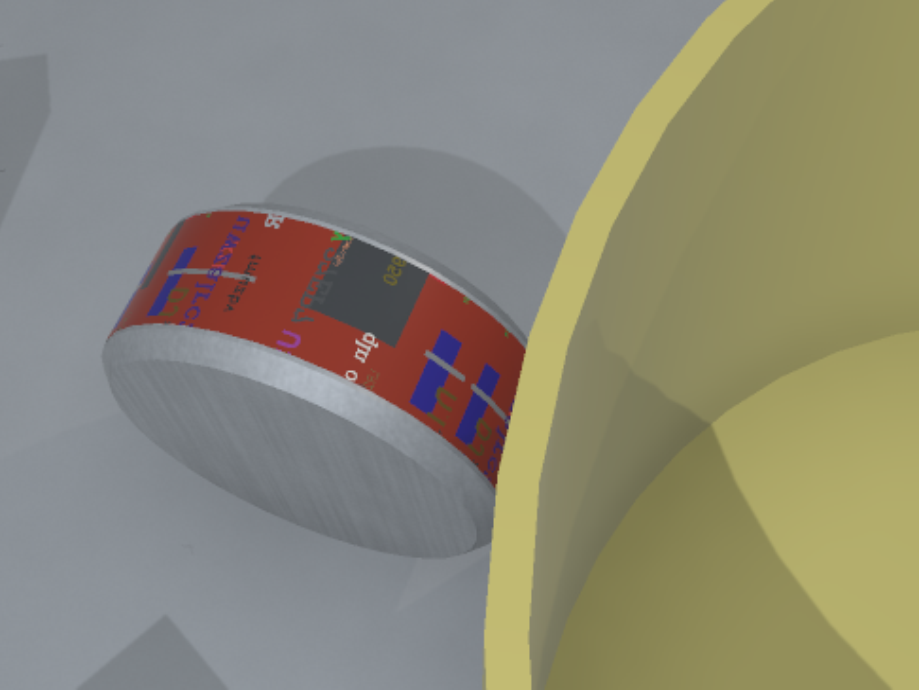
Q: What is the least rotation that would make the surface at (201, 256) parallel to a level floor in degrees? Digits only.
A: 33
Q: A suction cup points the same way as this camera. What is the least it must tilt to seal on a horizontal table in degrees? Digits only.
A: 25
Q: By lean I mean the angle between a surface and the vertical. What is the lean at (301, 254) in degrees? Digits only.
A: 84
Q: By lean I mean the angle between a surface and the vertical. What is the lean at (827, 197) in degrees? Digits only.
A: 2
